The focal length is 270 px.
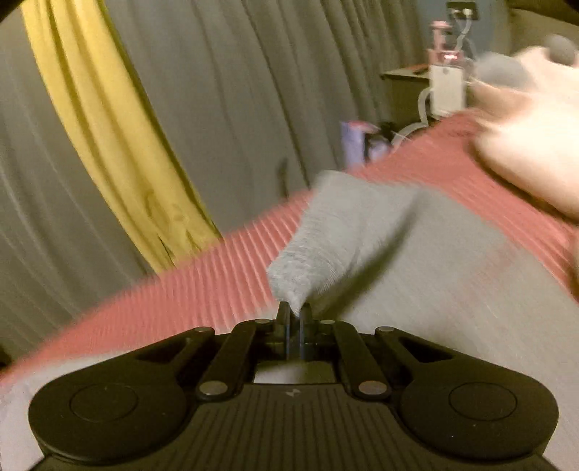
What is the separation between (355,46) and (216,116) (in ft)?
2.181

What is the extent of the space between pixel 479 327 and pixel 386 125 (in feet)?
2.813

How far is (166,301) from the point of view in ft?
1.174

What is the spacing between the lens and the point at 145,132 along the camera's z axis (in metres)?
0.746

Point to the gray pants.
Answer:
[416, 260]

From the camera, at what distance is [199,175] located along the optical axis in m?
0.889

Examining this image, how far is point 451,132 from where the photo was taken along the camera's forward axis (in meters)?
0.445

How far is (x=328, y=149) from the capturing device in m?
1.071

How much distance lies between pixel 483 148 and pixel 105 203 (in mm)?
1036

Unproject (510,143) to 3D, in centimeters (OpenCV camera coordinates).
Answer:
(28.3, -12.8, 24.5)

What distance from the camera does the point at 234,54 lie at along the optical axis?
2.455 feet

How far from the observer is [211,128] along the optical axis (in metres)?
0.834

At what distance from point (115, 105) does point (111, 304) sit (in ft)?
2.175

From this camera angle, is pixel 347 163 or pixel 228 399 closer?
pixel 228 399

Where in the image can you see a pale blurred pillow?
(524, 159)

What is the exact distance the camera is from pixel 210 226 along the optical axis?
1003mm

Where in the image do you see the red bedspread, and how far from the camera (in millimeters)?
[224, 260], 381 millimeters

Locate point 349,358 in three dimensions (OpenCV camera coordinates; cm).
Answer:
(1.6, 3.1, 6.9)

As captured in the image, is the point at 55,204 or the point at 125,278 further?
the point at 125,278

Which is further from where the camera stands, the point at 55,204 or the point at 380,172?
the point at 55,204
